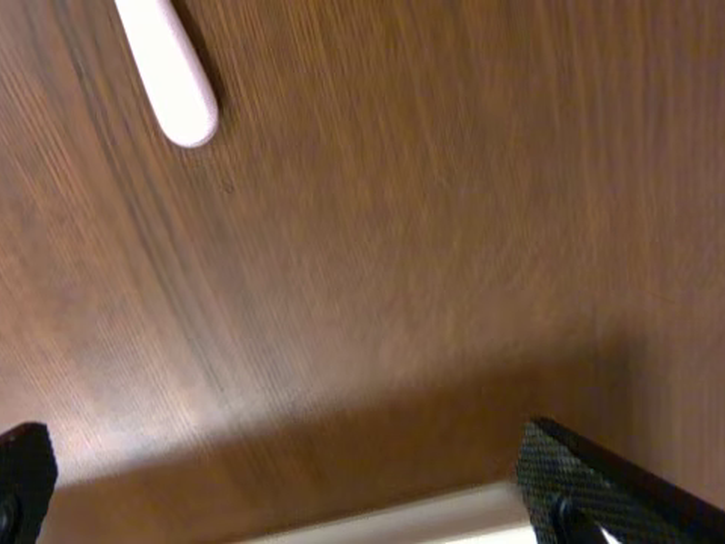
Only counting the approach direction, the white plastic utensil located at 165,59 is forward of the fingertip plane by 12 centimeters.
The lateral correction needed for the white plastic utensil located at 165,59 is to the left.
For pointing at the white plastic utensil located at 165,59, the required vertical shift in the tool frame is up.
